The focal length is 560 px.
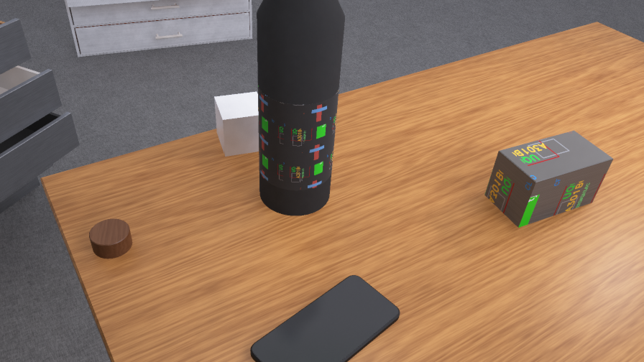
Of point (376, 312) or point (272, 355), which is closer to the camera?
point (272, 355)

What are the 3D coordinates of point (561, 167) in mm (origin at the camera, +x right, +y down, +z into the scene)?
(280, -16, 654)

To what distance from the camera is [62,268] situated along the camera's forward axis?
1.417 m

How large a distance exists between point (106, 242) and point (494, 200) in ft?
1.512

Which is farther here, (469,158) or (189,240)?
(469,158)

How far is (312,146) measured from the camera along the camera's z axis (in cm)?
60.9

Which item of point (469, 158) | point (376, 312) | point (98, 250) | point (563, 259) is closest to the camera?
point (376, 312)

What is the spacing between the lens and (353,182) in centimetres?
72.6

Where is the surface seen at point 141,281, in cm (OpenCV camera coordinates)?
(-18.6, 10.4, 58.0)

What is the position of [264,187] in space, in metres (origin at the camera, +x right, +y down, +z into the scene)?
(-0.069, 0.007, 0.666)

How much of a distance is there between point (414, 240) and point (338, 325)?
0.158 meters

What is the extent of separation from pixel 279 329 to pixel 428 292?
0.541 feet

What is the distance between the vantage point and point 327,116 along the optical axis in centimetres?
59.7

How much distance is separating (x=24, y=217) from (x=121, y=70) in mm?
850

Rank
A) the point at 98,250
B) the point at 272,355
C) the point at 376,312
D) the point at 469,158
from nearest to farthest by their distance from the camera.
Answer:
the point at 272,355
the point at 376,312
the point at 98,250
the point at 469,158

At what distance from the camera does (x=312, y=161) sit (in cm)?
62.3

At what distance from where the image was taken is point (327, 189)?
67.5cm

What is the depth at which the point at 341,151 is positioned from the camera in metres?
0.776

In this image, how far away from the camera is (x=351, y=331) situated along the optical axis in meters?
0.537

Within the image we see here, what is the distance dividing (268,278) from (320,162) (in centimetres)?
14.1

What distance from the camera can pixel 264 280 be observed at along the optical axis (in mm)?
590

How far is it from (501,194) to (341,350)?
30.0 cm

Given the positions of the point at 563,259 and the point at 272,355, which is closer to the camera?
the point at 272,355
